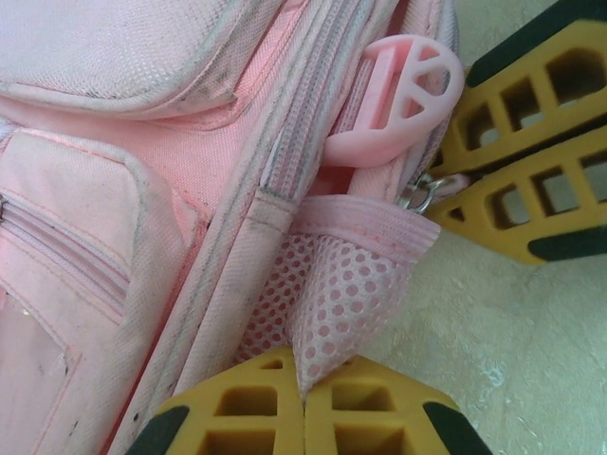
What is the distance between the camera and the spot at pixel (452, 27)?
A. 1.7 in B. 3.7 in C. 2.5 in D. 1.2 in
B. 3.7 in

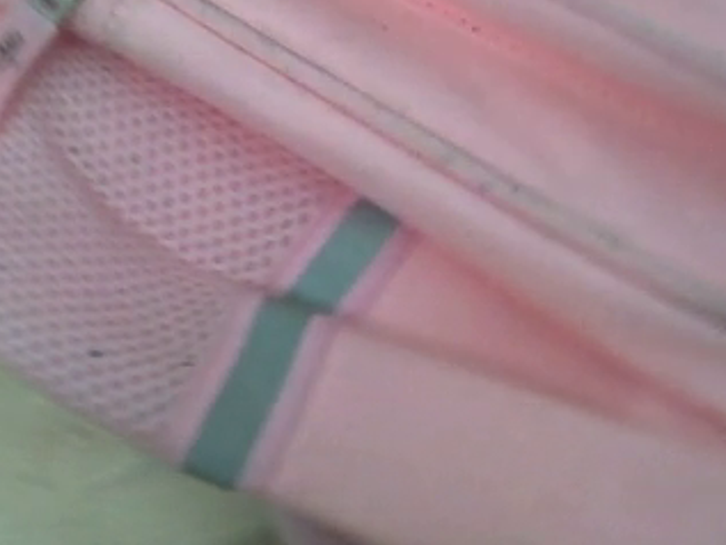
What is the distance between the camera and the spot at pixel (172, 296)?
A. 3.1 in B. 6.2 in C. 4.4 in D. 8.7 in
B. 6.2 in

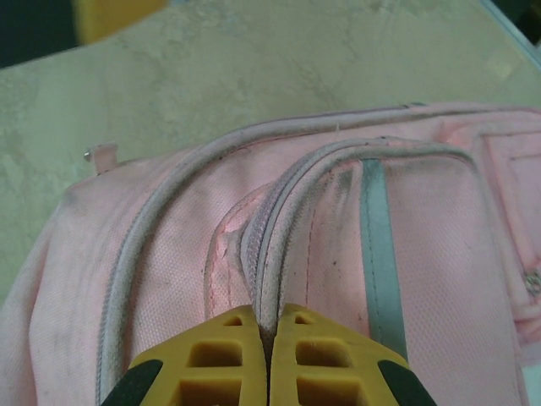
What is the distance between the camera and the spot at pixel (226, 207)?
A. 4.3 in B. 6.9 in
A. 4.3 in

